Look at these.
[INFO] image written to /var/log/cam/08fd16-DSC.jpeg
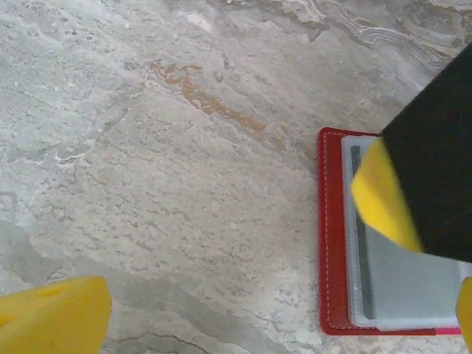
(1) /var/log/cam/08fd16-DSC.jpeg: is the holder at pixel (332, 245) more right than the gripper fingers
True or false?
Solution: true
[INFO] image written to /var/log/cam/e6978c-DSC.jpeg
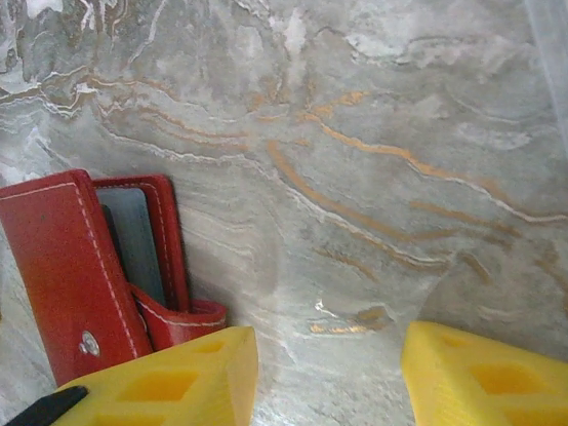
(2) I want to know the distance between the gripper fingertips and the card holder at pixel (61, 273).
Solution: approximately 8.7 centimeters
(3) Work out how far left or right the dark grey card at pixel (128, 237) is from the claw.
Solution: 6.0 centimeters left
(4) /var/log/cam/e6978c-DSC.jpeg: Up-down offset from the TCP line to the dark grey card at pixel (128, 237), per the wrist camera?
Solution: 1.0 centimeters up
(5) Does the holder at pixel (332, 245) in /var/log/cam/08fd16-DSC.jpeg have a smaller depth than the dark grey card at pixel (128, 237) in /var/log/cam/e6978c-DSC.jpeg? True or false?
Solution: false
